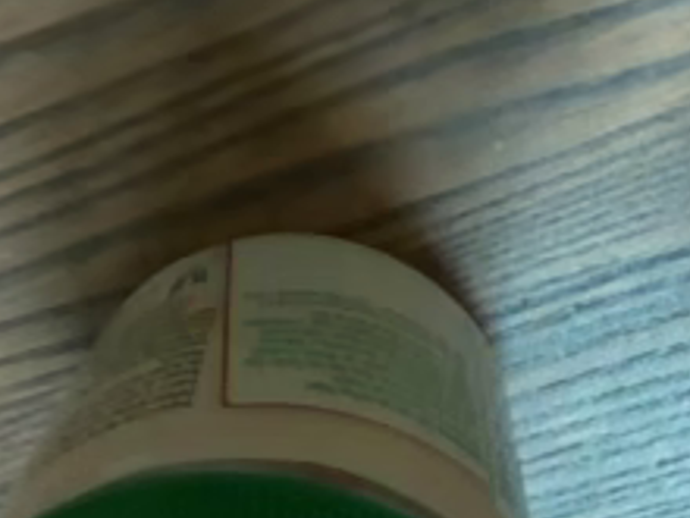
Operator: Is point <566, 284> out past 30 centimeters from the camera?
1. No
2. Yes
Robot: 1
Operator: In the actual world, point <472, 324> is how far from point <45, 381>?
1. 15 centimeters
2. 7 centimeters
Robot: 2
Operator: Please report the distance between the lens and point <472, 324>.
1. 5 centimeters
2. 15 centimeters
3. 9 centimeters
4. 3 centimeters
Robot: 2
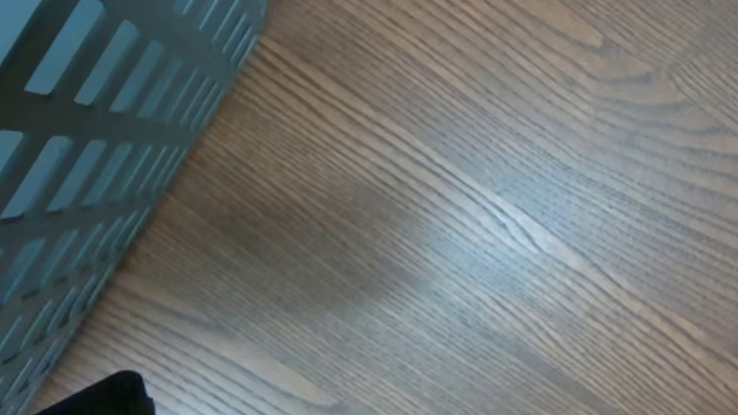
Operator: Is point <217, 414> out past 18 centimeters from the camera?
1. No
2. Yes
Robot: 2
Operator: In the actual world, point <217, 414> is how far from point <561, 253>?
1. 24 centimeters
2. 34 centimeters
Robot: 1
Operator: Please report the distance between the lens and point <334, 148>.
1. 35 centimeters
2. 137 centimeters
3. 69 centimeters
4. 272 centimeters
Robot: 1
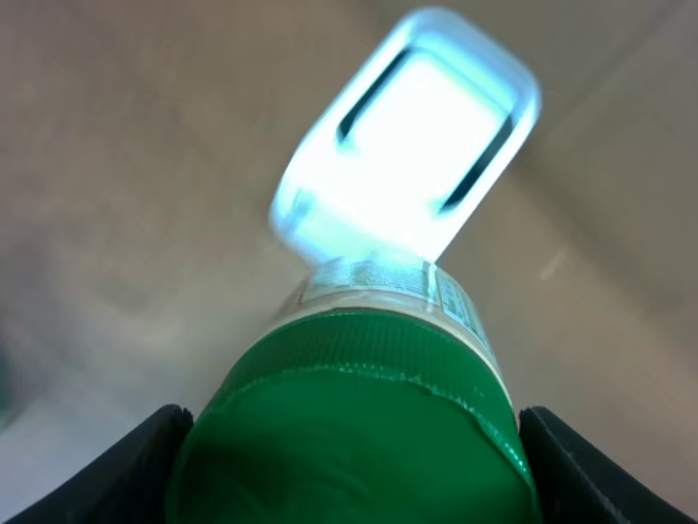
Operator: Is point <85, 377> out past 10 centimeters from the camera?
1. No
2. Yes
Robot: 2
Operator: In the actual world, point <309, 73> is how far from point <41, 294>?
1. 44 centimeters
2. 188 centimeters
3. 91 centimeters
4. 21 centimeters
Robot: 4
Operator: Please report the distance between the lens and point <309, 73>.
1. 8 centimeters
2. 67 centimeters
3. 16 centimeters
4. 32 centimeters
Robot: 4
